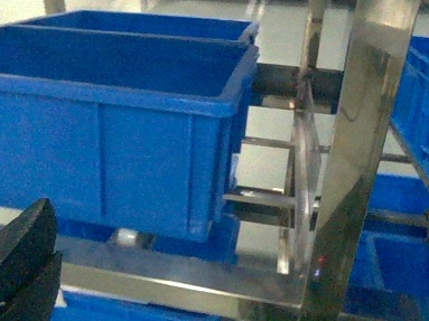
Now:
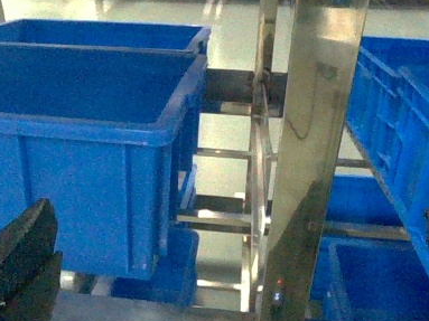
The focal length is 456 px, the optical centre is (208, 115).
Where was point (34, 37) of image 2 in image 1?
[92, 26]
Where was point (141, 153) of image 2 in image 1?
[205, 123]
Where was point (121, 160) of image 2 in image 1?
[187, 128]
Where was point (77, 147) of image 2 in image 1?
[149, 115]
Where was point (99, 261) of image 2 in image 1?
[160, 221]
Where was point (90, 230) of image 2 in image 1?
[153, 192]
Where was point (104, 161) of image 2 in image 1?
[172, 129]
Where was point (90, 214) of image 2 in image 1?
[155, 177]
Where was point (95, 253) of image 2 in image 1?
[157, 214]
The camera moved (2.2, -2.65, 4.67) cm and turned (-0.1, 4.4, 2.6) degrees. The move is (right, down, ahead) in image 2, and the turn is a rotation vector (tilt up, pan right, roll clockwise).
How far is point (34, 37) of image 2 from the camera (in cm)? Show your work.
In image 1: (92, 26)
Lens distortion: small
Without the rotation = (92, 26) rotated by (0.1, -4.4, -2.6) degrees = (50, 29)
Parallax in x = 50 − 34 = 16 px
Pixels from centre = 50 − 208 = -158 px
Depth = (focal length × move right − pixels from centre × move ahead) / parallax = (456 × 2.2 − (-158) × 4.67) / 16 = (1003.2 − (-737.86)) / 16 = 1741.06 / 16 = 108.8 cm
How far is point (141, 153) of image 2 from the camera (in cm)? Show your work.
In image 1: (205, 123)
Lens distortion: small
Without the rotation = (205, 123) rotated by (0.1, -4.4, -2.6) degrees = (170, 123)
Parallax in y = 123 − 153 = -30 px
Pixels from centre = 123 − 115 = 8 px
Depth = (focal length × move down − pixels from centre × move ahead) / parallax = (456 × (-2.65) − 8 × 4.67) / (-30) = (-1208.4 − 37.36) / (-30) = -1245.76 / (-30) = 41.5 cm
